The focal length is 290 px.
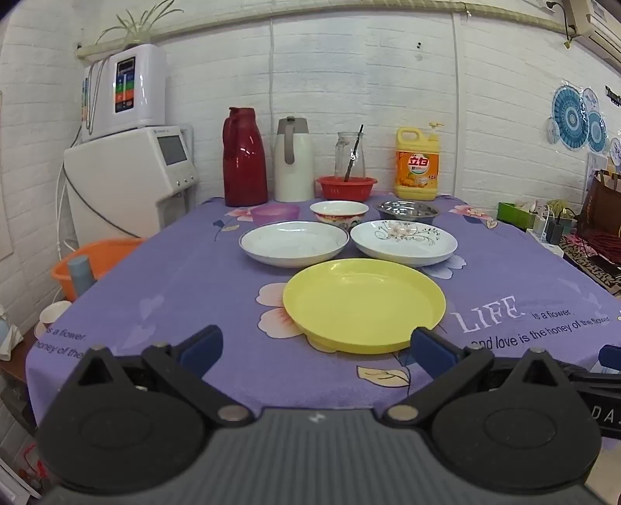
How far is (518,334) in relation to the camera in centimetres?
25.6

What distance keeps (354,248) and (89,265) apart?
567 millimetres

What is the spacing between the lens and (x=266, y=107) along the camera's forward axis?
2.866 feet

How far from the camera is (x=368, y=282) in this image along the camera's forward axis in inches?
14.79

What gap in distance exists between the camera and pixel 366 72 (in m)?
0.831

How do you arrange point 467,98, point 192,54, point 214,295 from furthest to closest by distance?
point 467,98 > point 192,54 > point 214,295

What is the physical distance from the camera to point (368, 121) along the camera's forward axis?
90.1 centimetres

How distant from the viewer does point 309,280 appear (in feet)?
1.197

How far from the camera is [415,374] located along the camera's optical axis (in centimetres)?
21.1

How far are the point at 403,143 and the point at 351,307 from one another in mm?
700

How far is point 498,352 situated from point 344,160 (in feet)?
2.321

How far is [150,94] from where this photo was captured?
2.178 feet

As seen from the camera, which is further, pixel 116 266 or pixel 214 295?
pixel 116 266

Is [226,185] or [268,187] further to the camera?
[268,187]

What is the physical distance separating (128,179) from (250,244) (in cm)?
57.0

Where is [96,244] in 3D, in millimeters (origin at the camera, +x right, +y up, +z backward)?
(-727, 44, -728)

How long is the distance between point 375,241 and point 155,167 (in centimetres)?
64.9

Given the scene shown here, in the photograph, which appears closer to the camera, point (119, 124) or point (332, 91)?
point (119, 124)

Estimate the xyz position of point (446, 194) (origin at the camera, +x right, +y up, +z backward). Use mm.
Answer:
(474, 237, -1002)

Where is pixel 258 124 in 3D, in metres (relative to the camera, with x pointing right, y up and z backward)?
(-0.212, 0.454, -0.894)

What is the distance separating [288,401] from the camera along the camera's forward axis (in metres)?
0.199

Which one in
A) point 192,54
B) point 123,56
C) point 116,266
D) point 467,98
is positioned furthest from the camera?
point 467,98

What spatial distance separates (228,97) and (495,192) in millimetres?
1075
